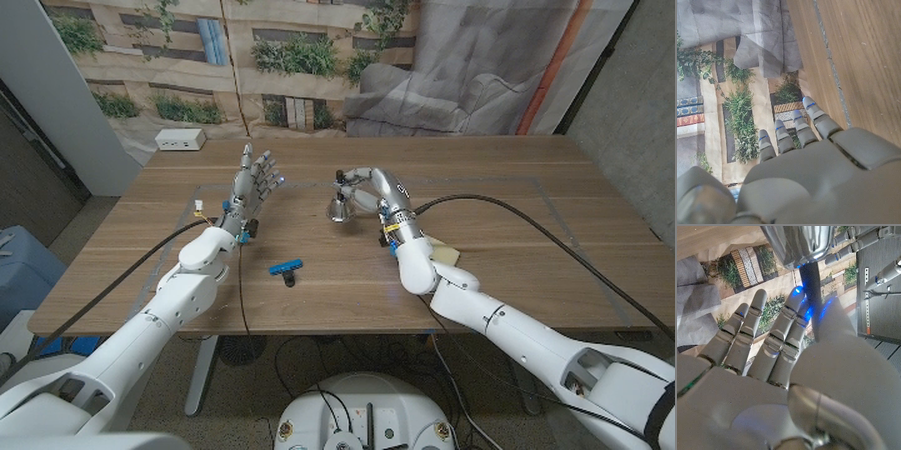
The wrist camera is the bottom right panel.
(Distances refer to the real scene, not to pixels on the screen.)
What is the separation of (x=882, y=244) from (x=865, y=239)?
165.6 centimetres

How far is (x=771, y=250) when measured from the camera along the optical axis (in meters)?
0.543

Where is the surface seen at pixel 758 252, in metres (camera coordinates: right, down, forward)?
(-0.115, -0.293, 0.515)

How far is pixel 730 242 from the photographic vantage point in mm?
450

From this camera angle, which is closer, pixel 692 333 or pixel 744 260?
pixel 692 333

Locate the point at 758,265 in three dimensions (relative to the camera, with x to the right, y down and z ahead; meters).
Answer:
(-0.119, -0.251, 0.519)

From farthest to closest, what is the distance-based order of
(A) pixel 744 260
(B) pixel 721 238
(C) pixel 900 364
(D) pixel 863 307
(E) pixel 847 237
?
(D) pixel 863 307 > (C) pixel 900 364 > (A) pixel 744 260 > (B) pixel 721 238 > (E) pixel 847 237

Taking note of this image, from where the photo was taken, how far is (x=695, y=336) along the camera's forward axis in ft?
1.454

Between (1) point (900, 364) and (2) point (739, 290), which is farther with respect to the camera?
(1) point (900, 364)

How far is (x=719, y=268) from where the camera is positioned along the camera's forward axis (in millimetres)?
441

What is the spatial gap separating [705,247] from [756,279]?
188 mm

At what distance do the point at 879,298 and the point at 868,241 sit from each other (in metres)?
1.801

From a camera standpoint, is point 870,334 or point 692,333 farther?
point 870,334

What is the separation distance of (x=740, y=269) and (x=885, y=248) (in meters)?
1.642

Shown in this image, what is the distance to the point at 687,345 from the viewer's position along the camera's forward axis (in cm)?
44.0

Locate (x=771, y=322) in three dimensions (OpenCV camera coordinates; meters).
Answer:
(-0.079, -0.061, 0.608)

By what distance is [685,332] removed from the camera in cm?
43.1

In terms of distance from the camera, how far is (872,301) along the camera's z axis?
1.894 metres

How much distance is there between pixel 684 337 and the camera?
43.2 centimetres

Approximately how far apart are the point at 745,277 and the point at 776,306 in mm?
168

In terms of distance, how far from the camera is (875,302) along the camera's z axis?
1875 millimetres

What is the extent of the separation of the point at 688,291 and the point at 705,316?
9.1 cm

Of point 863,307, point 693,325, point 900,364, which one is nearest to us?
point 693,325
